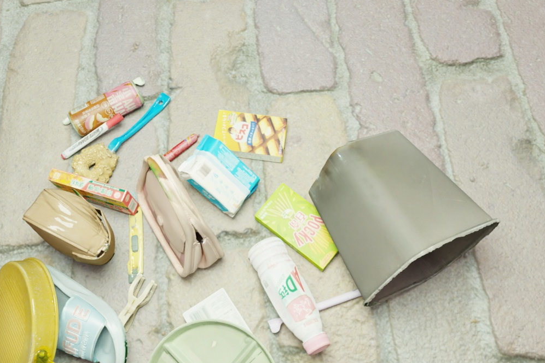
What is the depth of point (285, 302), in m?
0.80
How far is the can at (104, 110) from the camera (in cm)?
101.2
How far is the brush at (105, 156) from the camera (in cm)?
100.3
